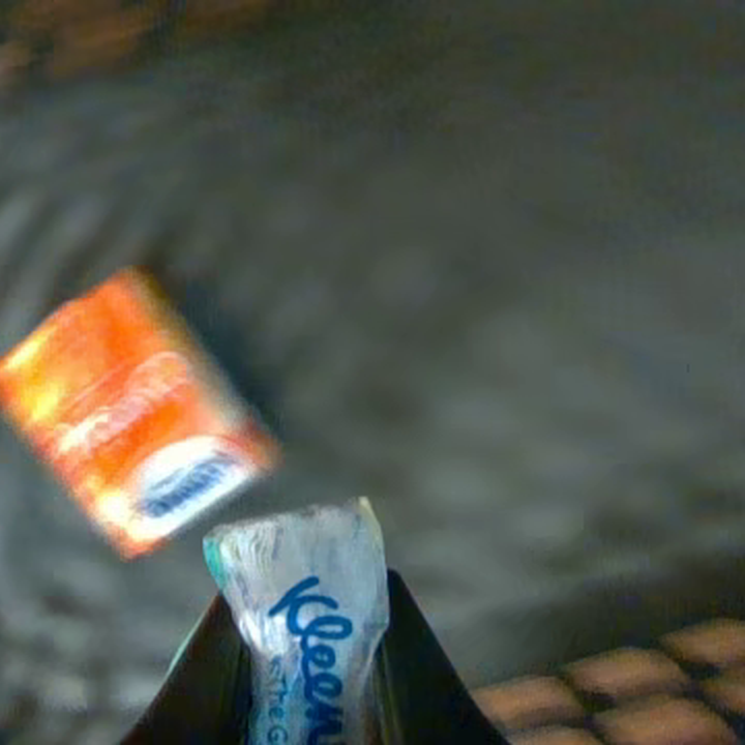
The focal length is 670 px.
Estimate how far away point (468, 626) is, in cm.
24.3
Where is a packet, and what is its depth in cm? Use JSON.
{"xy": [299, 570], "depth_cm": 7.9}
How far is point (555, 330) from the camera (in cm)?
22.7
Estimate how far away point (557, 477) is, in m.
0.235
